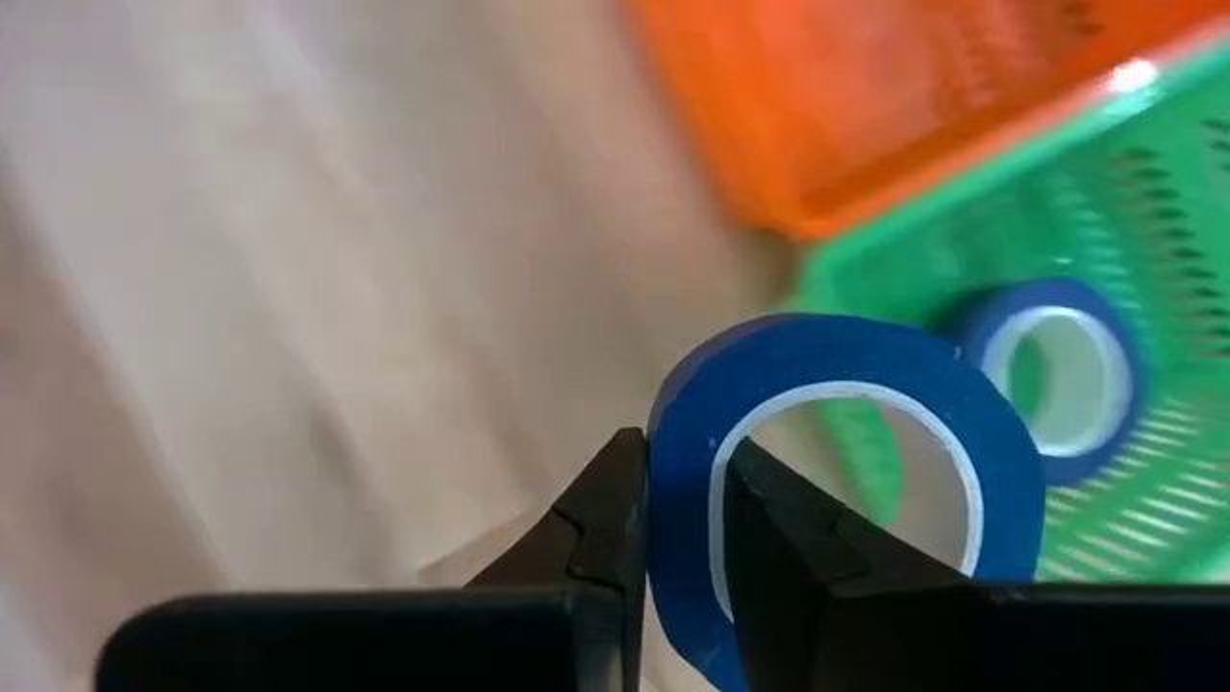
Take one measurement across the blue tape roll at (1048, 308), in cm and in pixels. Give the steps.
Actual size ≈ 6.2 cm
Edges: (1011, 287), (1117, 450)
Size in pixels = √((1117 - 1011)² + (450 - 287)²) = 194 px
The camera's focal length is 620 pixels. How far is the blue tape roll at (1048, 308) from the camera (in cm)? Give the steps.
Depth = focal length × actual size / size in pixels = 620 × 6.2 / 194 = 19.8 cm
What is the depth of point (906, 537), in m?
0.113
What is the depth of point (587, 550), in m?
0.064
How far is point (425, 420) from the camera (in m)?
0.175
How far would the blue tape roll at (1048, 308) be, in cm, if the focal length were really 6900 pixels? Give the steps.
Depth = focal length × actual size / size in pixels = 6900 × 6.2 / 194 = 220.5 cm
